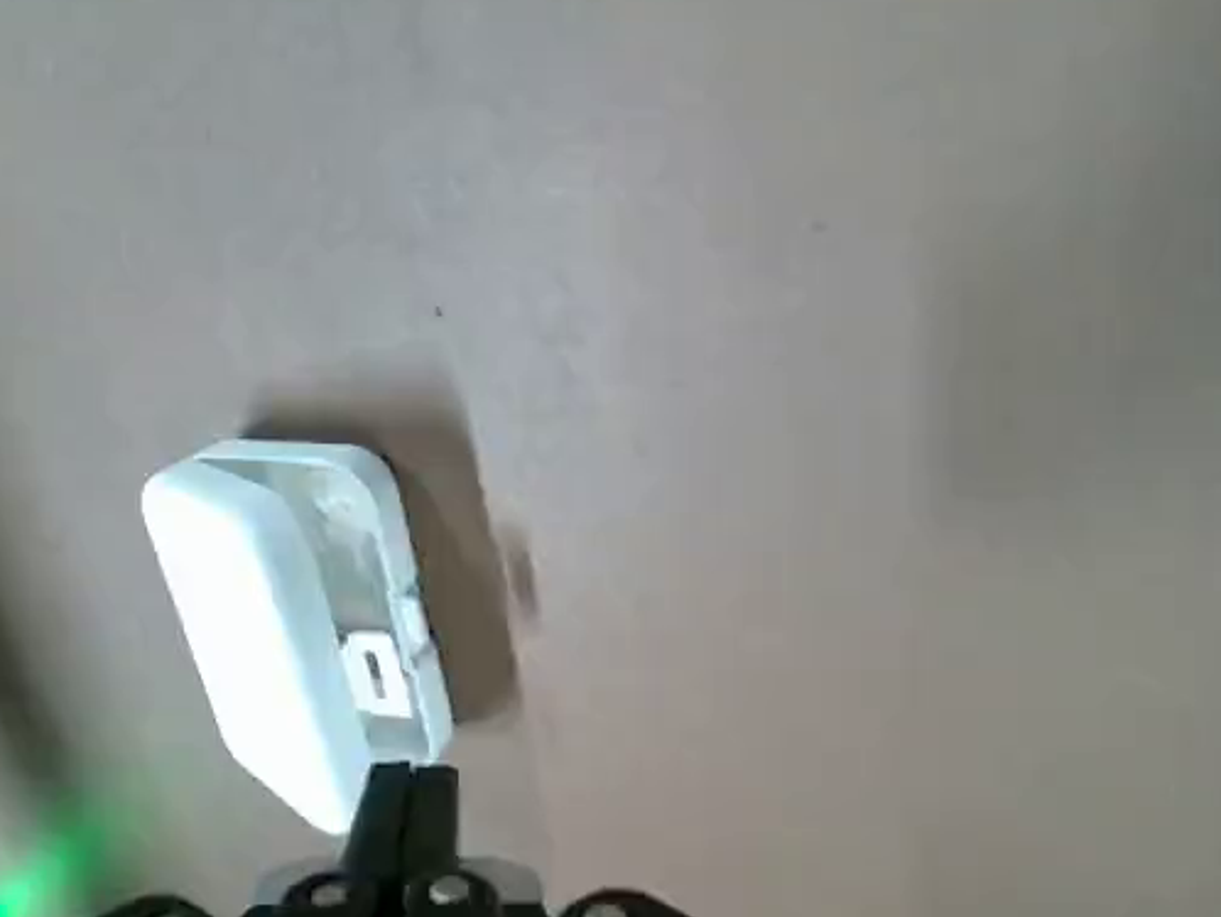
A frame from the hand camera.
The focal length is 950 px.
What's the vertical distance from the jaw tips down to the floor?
approx. 10.7 centimetres
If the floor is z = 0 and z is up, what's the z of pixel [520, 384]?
approx. 0.0 centimetres
